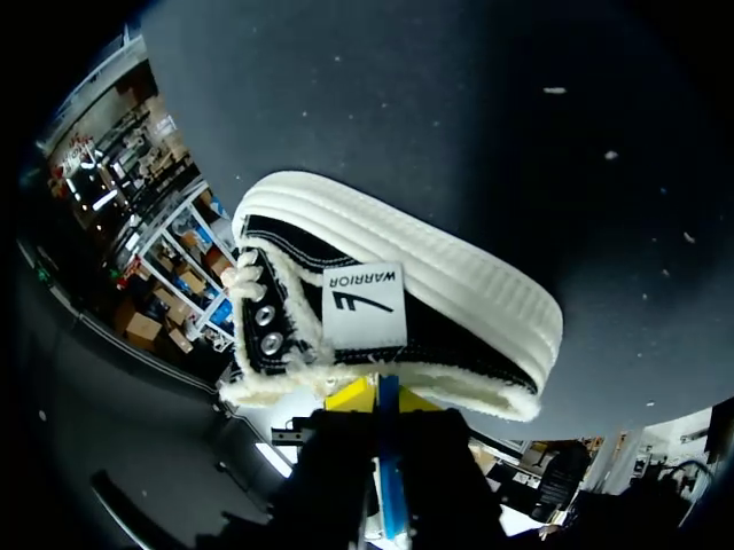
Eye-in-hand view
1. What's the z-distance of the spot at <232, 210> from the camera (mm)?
338mm
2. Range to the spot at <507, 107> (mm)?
46mm
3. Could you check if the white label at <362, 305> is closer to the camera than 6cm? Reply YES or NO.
NO
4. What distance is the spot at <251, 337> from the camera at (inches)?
4in
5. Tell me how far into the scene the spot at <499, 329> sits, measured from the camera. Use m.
0.08m
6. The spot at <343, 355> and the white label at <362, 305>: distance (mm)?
22mm
